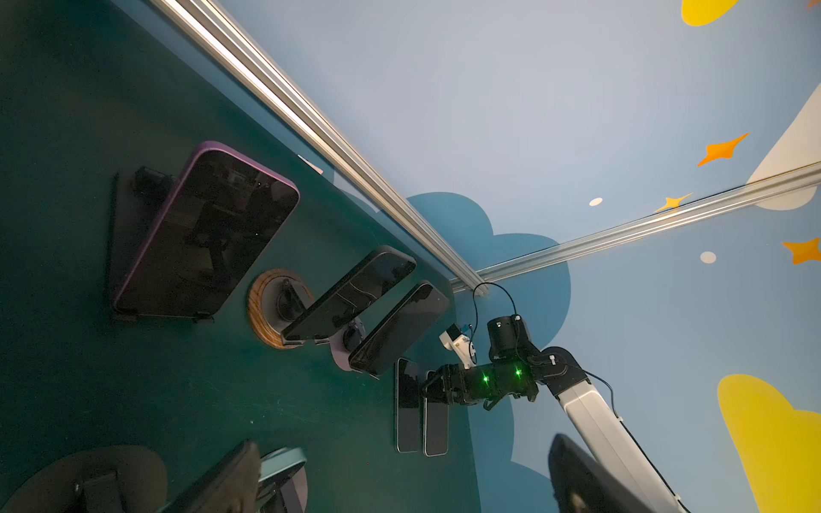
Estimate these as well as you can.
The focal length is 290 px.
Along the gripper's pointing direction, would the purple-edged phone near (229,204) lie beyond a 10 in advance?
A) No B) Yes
A
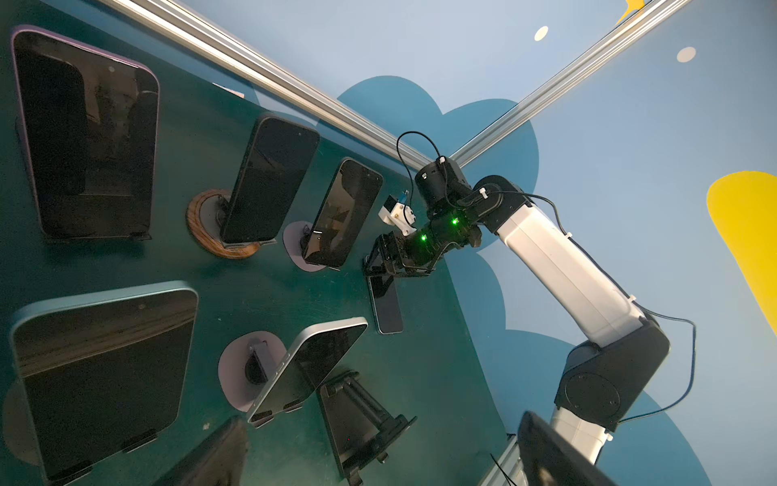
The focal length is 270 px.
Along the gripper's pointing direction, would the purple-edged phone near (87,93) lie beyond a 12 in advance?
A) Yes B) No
B
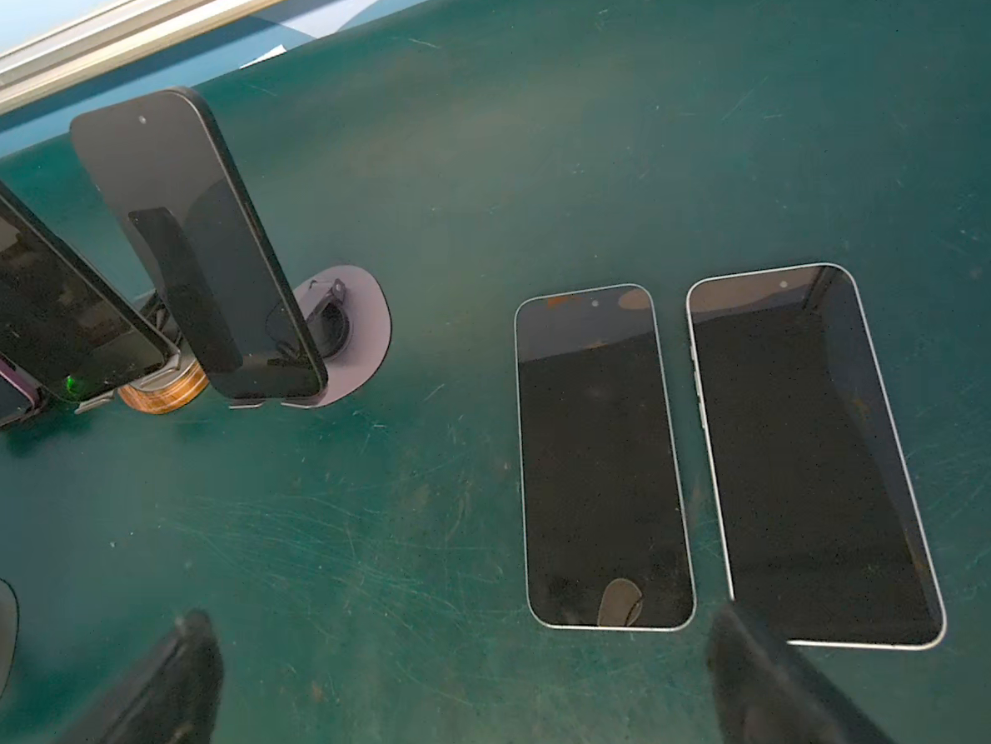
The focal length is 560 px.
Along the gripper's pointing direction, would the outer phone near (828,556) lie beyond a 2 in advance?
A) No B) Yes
B
